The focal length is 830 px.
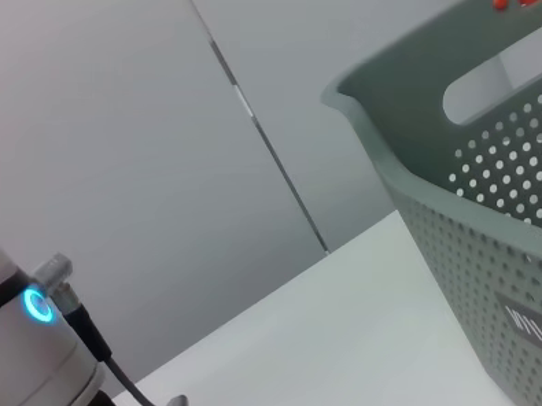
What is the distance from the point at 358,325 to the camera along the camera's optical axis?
592mm

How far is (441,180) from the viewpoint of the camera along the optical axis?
0.465m

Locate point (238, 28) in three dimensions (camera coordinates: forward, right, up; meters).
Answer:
(0.757, -0.029, 0.158)

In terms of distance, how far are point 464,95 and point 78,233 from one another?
39.2 cm

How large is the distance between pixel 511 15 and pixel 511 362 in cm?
20.5

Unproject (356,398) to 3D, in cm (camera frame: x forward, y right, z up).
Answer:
(51.4, 5.3, -12.2)

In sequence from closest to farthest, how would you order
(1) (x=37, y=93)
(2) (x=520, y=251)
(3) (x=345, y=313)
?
(2) (x=520, y=251), (3) (x=345, y=313), (1) (x=37, y=93)

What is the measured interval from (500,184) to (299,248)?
0.362m

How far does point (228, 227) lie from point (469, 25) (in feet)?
1.282

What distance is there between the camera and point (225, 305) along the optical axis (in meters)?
0.819

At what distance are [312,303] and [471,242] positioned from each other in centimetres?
34.2

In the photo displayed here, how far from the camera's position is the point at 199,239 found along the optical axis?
2.618 feet

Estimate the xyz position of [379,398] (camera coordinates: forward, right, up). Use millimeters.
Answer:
(501, 66, -119)

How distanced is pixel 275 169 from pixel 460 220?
495 millimetres

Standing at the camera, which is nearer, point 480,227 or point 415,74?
point 480,227

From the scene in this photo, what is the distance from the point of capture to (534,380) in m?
0.351

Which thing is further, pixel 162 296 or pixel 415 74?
pixel 162 296

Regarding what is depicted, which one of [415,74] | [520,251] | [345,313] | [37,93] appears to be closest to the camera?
[520,251]

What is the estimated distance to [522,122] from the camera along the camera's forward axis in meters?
0.478

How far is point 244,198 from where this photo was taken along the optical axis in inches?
31.35

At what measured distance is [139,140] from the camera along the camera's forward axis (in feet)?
2.510

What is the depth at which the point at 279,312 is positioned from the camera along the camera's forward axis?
67.7 centimetres

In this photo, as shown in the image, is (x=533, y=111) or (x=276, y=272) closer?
(x=533, y=111)
